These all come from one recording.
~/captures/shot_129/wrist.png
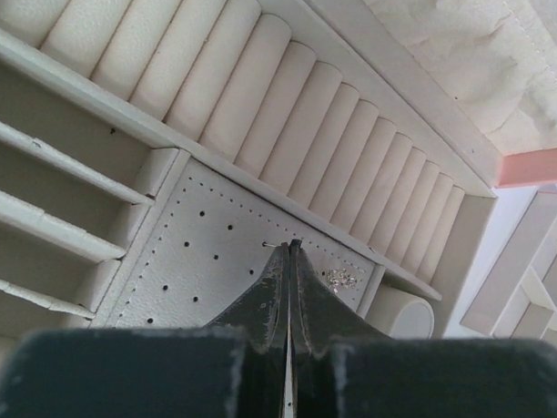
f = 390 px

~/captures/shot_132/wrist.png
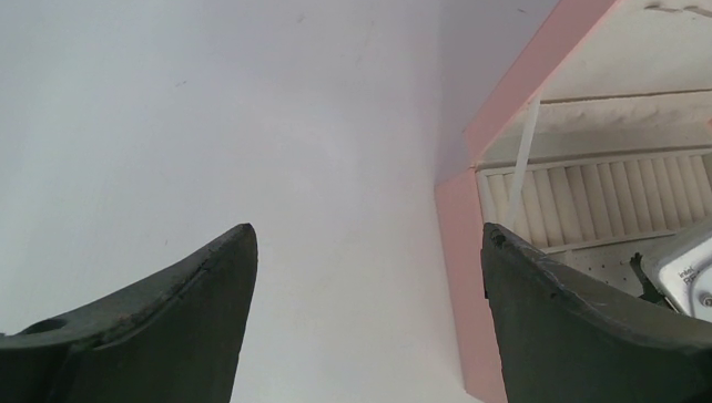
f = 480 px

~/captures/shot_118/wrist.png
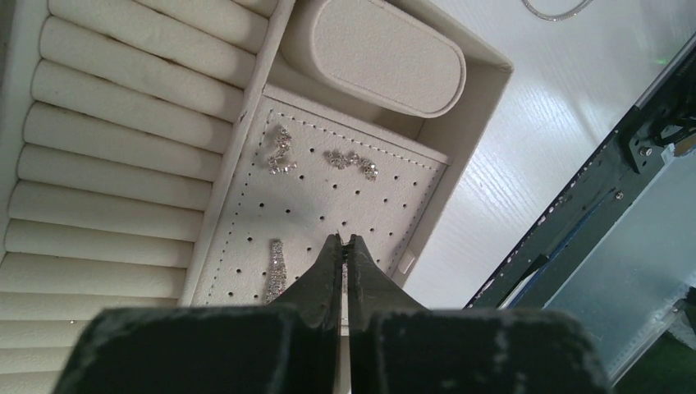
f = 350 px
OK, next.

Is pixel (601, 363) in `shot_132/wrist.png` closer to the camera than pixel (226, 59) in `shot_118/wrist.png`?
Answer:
yep
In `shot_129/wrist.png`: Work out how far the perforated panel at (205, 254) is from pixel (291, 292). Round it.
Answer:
5 cm
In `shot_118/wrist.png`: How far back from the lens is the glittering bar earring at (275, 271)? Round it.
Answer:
16 cm
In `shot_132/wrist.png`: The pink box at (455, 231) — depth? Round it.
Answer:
38 cm
